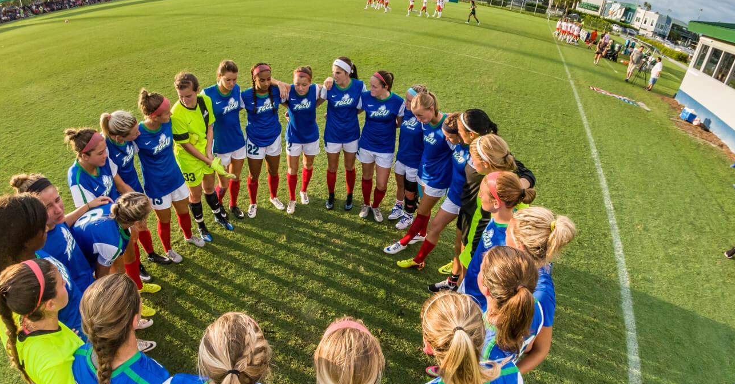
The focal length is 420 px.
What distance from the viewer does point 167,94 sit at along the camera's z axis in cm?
1096

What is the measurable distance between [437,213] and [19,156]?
805cm

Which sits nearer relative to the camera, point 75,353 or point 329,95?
point 75,353

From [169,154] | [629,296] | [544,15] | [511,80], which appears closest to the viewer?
[169,154]

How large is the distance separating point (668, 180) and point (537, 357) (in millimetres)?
7673

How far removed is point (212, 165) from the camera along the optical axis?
4.99m

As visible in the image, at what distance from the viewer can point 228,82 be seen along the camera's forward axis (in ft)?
16.7

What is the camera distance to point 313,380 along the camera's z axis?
373cm

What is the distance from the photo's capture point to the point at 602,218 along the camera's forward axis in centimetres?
708

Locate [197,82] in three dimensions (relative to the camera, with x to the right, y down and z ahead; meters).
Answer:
(-1.97, -1.23, 4.66)

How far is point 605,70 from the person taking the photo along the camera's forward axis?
19.5 meters

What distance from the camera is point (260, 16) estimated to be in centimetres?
2297

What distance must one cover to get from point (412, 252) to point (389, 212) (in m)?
1.06

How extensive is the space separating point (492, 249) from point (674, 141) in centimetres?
1132

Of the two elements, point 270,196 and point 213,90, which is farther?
point 270,196

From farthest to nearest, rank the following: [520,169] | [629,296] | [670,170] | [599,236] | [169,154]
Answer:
1. [670,170]
2. [599,236]
3. [629,296]
4. [169,154]
5. [520,169]

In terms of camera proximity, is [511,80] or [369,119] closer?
[369,119]

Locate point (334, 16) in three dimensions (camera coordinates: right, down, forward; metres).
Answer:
(-2.09, -9.65, 24.20)

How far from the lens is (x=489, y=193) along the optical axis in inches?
131

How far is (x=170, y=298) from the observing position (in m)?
4.46

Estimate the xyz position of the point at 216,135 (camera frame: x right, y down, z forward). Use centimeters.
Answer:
(-206, -75, 547)

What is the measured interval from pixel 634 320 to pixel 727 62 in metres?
12.1

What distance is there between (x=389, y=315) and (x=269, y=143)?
2.78m
